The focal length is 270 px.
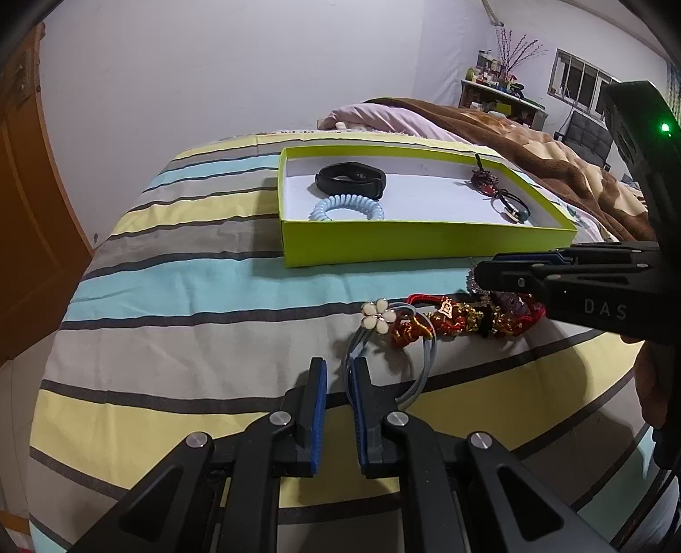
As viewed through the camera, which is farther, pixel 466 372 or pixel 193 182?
pixel 193 182

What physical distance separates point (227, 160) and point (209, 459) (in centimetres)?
34.8

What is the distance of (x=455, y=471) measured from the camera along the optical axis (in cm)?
5.7

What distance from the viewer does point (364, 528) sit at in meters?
0.073

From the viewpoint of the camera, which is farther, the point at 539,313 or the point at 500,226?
the point at 500,226

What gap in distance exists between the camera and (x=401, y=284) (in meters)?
0.171

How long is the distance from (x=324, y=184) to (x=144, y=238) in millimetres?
170

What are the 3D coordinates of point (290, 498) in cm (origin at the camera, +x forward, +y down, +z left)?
(8.1, 8.9, 2.1)

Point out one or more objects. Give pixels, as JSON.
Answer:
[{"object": "grey-blue elastic hair tie", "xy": [421, 362]}]

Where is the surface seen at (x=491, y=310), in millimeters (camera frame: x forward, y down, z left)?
(145, 19, -91)

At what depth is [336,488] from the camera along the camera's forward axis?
0.086 metres

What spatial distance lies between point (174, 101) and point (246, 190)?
103.1 centimetres

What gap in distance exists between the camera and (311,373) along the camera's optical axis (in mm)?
101

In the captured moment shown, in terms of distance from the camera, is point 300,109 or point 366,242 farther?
point 300,109

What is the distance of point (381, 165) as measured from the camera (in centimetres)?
28.5

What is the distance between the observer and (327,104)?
126.9 cm

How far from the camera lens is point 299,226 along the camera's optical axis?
0.152 meters

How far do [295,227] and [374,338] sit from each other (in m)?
0.076
